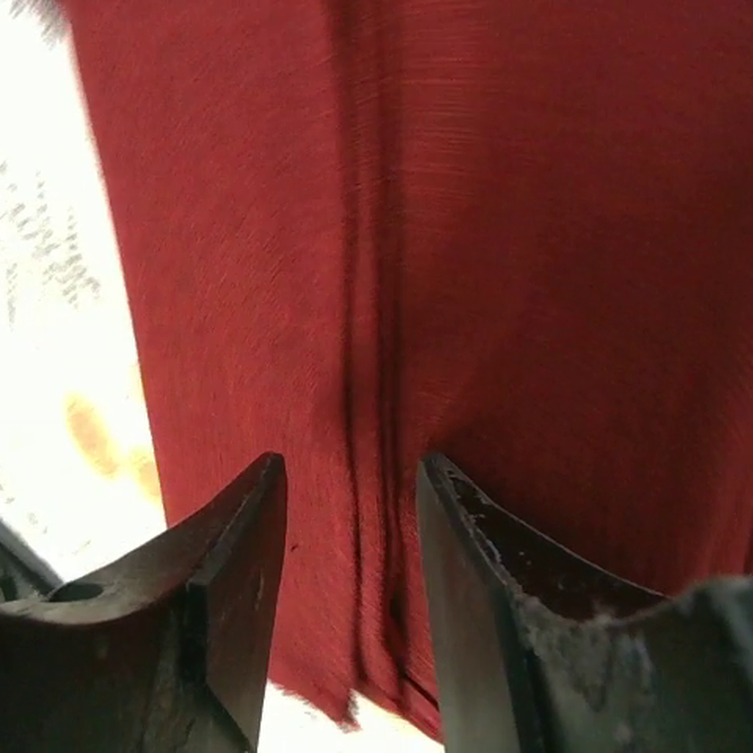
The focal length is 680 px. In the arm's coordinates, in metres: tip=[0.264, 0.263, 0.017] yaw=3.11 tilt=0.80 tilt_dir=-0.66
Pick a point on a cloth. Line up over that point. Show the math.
Cloth: pixel (488, 212)
Where the gripper would land: (375, 452)
Offset right in the image ≈ 0.023 m
Offset up in the image ≈ 0.057 m
Image right, in the arm's axes = (cos(yaw), sin(yaw)) = (cos(3.11), sin(3.11)) = (-1.000, 0.032)
Image up, in the arm's axes = (-sin(yaw), cos(yaw)) = (-0.032, -1.000)
Move = offset right * image right + offset up * image up = 0.023 * (-1.000, 0.032) + 0.057 * (-0.032, -1.000) = (-0.025, -0.056) m
Goal = tip + move = (0.264, 0.263) + (-0.025, -0.056) = (0.239, 0.207) m
Distance to move = sqrt((-0.025)^2 + (-0.056)^2) = 0.061 m
Lined up already (within 0.02 m)? 0.061 >= 0.02, so no
